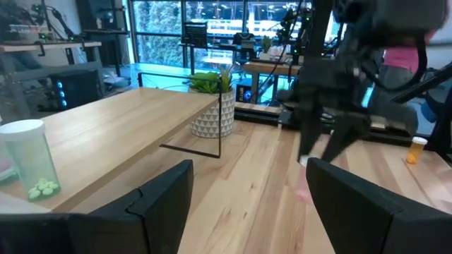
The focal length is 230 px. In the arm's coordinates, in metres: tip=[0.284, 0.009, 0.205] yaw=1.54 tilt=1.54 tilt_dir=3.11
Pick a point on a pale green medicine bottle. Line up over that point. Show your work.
Pale green medicine bottle: at (22, 133)
Going straight down, the gripper lands: below the picture
Error right in the picture ≈ -0.158 m
Error up in the picture ≈ 0.056 m
Picture right, in the arm's axes = (cos(yaw), sin(yaw)) = (cos(1.54), sin(1.54)) = (0.031, 1.000)
Picture up, in the arm's axes = (-sin(yaw), cos(yaw)) = (-1.000, 0.031)
Move = error right × picture right + error up × picture up = -0.158 × (0.031, 1.000) + 0.056 × (-1.000, 0.031) = (-0.061, -0.156) m
Target = tip + move = (0.284, 0.009) + (-0.061, -0.156) = (0.223, -0.147) m
Distance to move = √((-0.061)² + (-0.156)²) = 0.168 m
Already lined up (within 0.02 m)? 0.168 ≥ 0.02, so no
